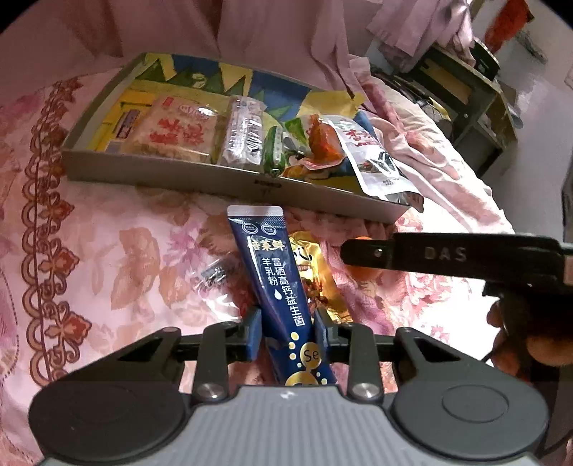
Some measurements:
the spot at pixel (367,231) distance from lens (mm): 286
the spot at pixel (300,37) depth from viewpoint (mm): 464
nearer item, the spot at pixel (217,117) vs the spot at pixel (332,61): spot at pixel (217,117)
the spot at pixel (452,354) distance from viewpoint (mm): 70
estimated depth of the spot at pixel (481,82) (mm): 565
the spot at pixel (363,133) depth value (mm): 277
